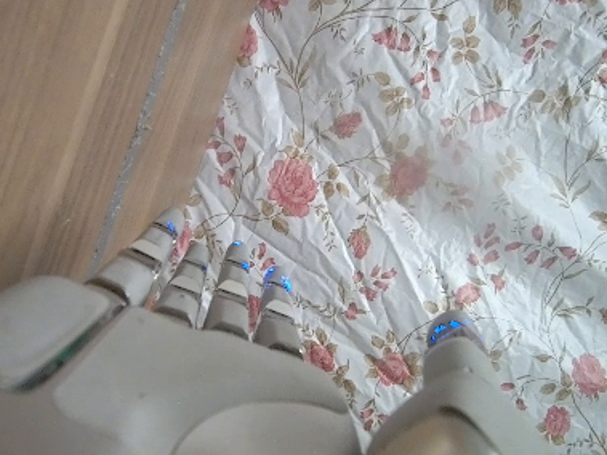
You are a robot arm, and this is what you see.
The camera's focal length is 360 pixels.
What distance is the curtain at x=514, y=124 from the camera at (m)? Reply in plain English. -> The estimated depth of the curtain at x=514, y=124 from the camera is 0.58 m.
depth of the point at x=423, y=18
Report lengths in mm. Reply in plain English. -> From the viewpoint of this photo, the point at x=423, y=18 is 549 mm away.
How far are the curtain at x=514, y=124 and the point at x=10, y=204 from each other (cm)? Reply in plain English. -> Straight-line distance, the curtain at x=514, y=124 to the point at x=10, y=204: 62 cm.
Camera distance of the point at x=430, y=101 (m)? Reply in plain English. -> From where the picture was taken, the point at x=430, y=101 is about 0.56 m away.
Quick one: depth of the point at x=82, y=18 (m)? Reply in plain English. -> Seen from the camera, the point at x=82, y=18 lies at a depth of 0.16 m.
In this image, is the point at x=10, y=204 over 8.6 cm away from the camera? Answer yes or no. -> yes
